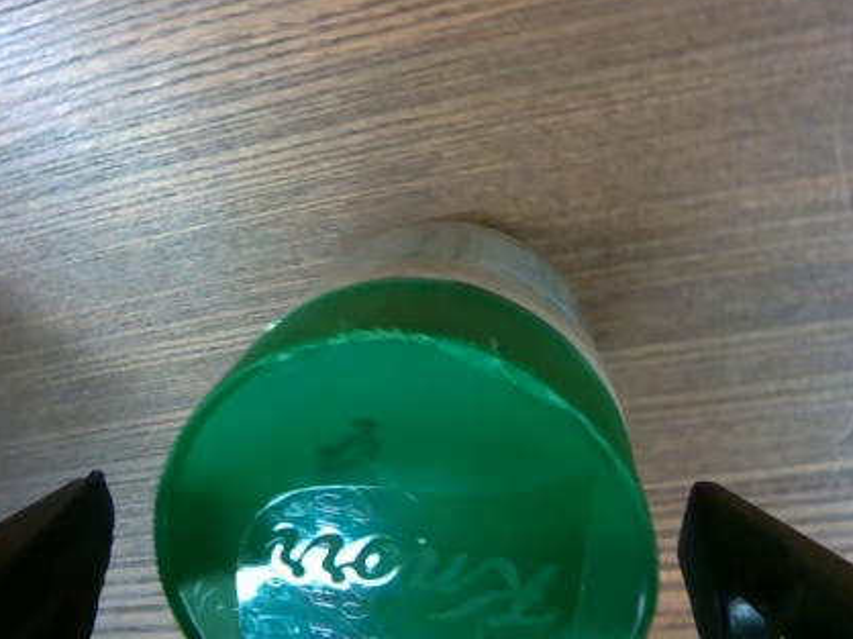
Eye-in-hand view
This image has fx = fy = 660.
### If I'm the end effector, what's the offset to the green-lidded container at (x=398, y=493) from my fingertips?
right by 0.0 inches / up by 0.6 inches / back by 0.5 inches

